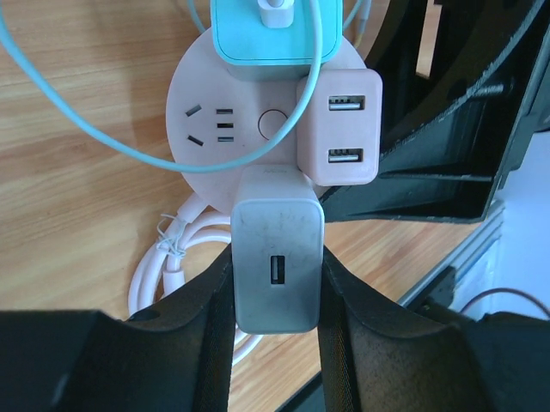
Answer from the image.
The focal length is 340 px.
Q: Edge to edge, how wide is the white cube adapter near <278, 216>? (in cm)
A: 3.0cm.
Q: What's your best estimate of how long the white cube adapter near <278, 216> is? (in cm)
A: 6.5cm.
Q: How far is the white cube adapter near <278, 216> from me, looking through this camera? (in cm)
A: 11.0cm.
